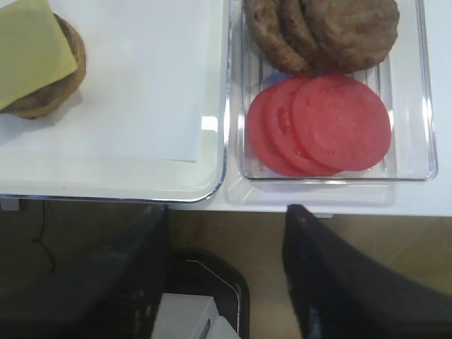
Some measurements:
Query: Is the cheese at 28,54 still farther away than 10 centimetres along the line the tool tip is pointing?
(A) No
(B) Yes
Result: B
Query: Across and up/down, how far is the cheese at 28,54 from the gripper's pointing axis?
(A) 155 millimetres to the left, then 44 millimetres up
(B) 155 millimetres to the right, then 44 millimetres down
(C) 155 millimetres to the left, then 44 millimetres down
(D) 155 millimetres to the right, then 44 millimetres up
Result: A
